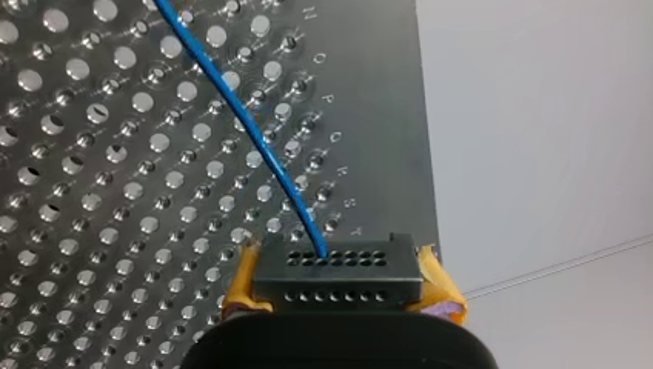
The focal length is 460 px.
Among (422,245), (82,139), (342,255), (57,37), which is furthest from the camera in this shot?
(422,245)

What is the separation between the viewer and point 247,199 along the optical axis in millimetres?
240

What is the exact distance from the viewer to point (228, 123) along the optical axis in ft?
0.72

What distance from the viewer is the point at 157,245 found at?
0.791ft

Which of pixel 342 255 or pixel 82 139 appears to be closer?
pixel 342 255

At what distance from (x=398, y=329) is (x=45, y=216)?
0.21 m

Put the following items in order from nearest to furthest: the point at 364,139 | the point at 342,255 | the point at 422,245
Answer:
the point at 342,255, the point at 364,139, the point at 422,245

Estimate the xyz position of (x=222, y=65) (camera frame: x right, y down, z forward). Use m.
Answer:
(-0.048, -0.060, 0.209)

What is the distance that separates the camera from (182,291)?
0.841ft

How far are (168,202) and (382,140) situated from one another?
113 millimetres

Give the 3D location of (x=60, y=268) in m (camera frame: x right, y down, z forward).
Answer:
(-0.136, 0.036, 0.237)

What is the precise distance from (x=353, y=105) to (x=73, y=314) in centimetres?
18.5

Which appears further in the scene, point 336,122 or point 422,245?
point 422,245

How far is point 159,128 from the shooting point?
0.21 metres

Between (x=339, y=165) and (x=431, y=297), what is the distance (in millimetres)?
138

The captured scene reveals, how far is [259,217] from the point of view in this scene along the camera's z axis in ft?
0.81

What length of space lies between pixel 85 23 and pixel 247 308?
0.494ft

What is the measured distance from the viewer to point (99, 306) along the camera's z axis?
251 mm

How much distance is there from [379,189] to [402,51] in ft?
0.24

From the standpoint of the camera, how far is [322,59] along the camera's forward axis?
0.22 metres

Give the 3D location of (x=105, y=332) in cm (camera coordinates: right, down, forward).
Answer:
(-12.3, 7.5, 25.8)

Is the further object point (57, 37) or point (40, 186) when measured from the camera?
point (40, 186)

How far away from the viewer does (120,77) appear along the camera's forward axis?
0.665ft
